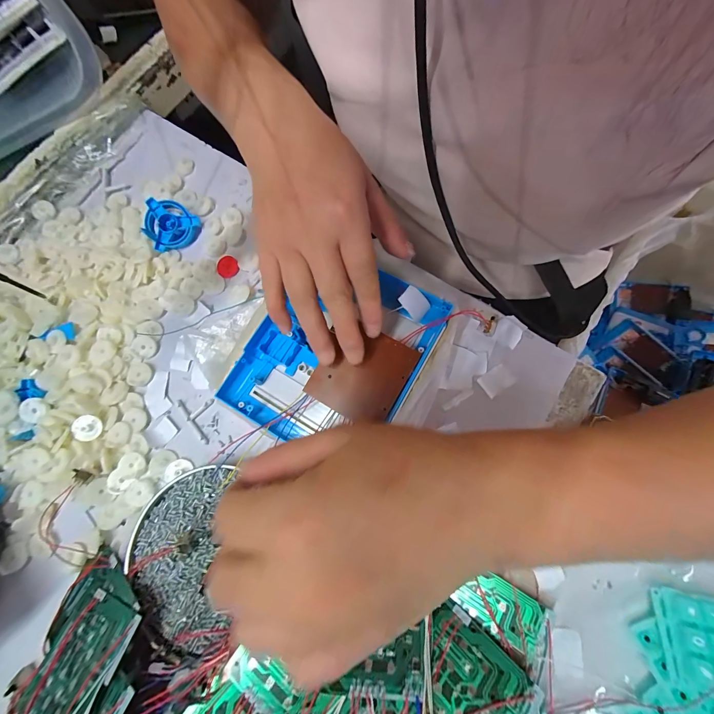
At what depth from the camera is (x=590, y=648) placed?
0.719ft

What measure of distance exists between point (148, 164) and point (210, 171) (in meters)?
0.081

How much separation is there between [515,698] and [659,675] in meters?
0.098

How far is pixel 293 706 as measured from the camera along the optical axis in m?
0.190

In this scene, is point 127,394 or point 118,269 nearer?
point 127,394

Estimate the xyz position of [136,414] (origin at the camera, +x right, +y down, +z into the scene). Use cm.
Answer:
(-20.9, 5.4, 29.6)

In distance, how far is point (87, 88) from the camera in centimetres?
37.2

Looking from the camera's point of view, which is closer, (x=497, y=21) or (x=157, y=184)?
(x=497, y=21)

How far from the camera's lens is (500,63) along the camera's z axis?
0.548ft

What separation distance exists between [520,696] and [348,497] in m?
0.201

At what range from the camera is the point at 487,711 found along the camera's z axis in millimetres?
188

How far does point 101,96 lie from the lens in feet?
1.255

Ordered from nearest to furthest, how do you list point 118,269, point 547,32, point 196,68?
point 547,32
point 196,68
point 118,269

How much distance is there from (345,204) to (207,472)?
23.0 cm

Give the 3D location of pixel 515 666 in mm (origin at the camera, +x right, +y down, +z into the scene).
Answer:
(101, 197, 199)

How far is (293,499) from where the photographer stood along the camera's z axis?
4.44 inches

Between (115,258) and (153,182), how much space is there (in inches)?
4.01

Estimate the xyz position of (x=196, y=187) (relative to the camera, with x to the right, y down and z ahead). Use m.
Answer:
(-0.187, -0.197, 0.363)

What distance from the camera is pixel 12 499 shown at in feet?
0.890

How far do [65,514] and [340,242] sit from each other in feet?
1.098

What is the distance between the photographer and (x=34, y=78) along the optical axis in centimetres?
38.2

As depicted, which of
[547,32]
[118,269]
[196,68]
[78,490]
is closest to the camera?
[547,32]

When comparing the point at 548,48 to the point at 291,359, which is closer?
the point at 548,48
